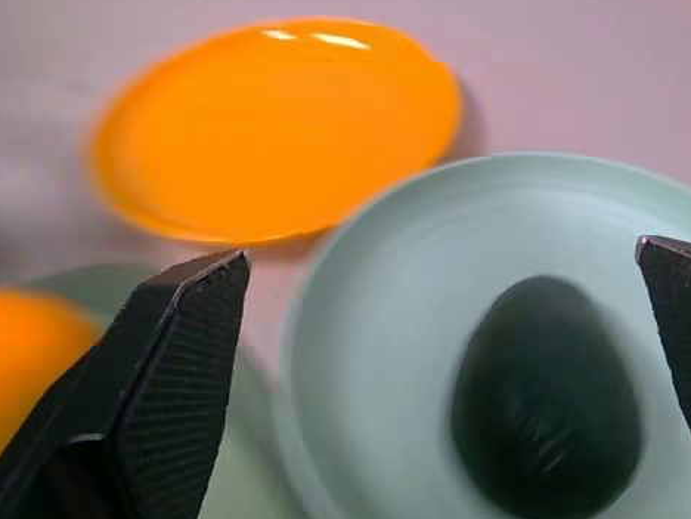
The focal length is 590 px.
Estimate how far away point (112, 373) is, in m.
0.063
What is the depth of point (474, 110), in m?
0.324
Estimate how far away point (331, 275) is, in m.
0.222
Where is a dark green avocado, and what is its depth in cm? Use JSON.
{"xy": [545, 398], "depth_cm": 15.7}
